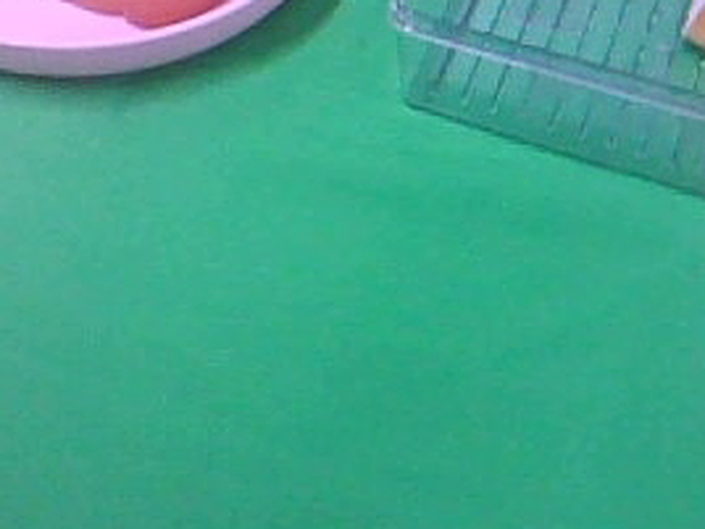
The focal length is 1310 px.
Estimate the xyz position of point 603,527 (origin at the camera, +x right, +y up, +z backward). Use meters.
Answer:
(0.071, -0.074, -0.381)

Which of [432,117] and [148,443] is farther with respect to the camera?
[432,117]

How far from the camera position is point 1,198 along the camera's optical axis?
43.8 cm

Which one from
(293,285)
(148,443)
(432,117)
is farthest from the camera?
(432,117)

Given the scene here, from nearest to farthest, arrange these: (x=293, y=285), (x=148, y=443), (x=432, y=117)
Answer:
(x=148, y=443), (x=293, y=285), (x=432, y=117)

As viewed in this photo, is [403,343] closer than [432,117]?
Yes

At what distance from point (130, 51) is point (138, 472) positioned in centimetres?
14.8

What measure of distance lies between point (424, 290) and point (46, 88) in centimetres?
15.7

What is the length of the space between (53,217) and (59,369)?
2.28 inches

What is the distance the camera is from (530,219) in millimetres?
441

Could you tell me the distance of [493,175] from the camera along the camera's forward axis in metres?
0.451

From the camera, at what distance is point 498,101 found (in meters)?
0.446

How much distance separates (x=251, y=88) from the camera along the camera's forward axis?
0.470 meters

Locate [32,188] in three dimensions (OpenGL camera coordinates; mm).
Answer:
(-108, 26, -441)

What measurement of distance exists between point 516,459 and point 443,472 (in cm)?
2.2

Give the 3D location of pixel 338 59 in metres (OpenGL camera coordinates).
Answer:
(-0.005, 0.075, -0.479)

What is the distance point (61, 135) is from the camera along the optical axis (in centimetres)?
45.5

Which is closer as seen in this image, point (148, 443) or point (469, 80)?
point (148, 443)

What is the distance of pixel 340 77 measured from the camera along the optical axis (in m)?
0.474

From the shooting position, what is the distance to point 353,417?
0.398 m

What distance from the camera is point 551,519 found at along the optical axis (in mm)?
382

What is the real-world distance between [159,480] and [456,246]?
0.404 feet

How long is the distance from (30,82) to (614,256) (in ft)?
0.700
